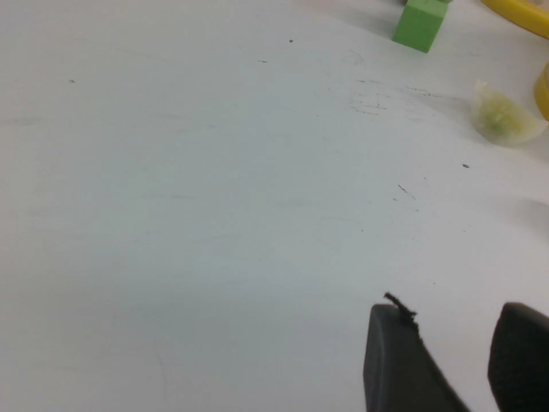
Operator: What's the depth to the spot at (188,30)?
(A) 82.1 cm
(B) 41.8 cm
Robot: B
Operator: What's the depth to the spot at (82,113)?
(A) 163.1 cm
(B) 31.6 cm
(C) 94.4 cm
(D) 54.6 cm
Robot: B
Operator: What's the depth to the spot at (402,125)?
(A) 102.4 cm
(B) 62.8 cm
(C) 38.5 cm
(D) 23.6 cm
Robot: C
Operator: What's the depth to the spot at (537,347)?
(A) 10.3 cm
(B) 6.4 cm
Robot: A
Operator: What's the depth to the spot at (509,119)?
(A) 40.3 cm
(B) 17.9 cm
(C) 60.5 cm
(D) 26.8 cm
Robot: A
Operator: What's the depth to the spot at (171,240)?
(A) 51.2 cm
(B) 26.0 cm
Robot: B
